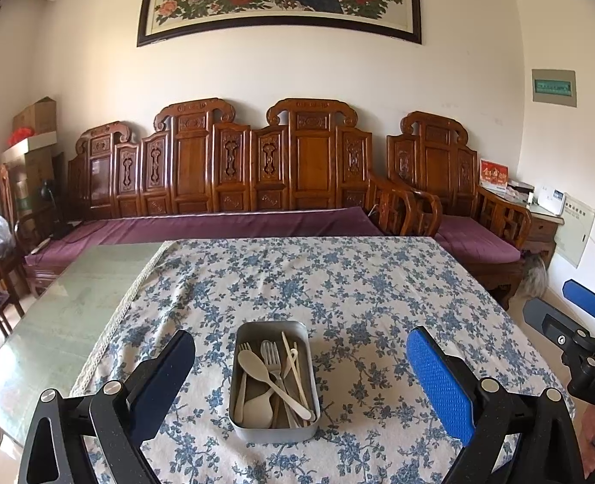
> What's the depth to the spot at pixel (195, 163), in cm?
Approximately 142 cm.
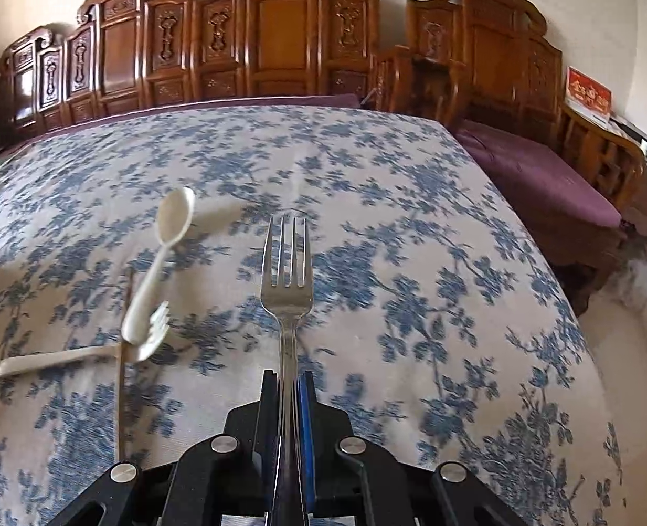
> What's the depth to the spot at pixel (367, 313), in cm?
Approximately 19 cm.
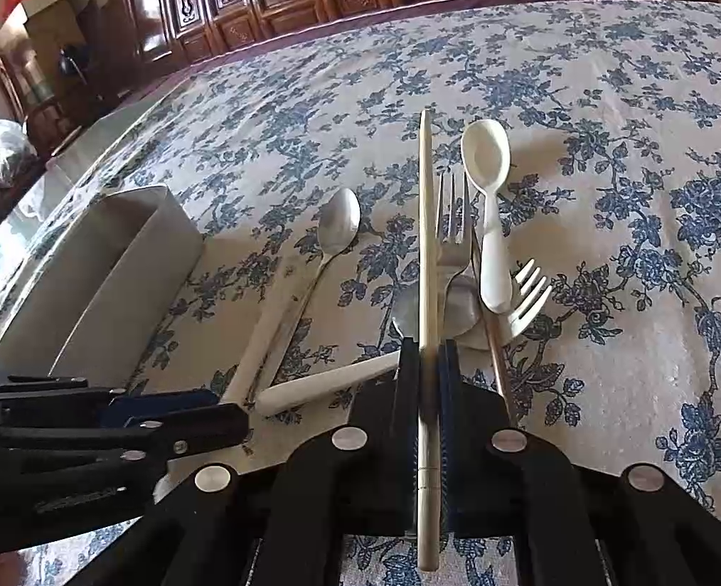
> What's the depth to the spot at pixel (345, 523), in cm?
Approximately 7 cm.
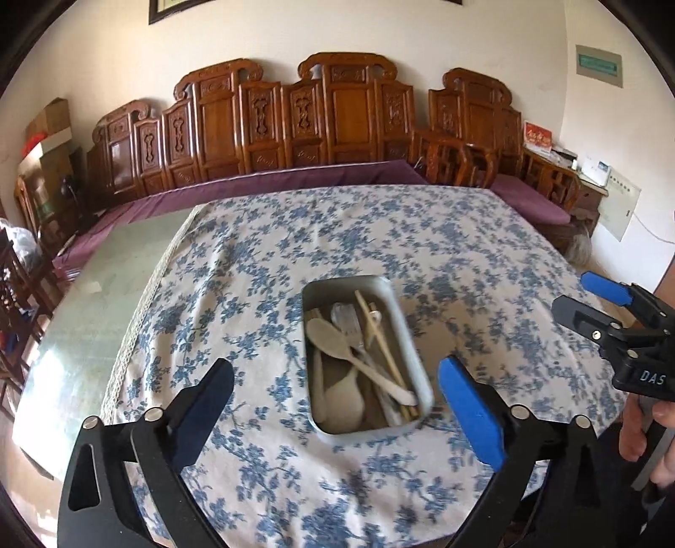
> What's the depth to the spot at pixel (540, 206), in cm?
Approximately 93 cm.
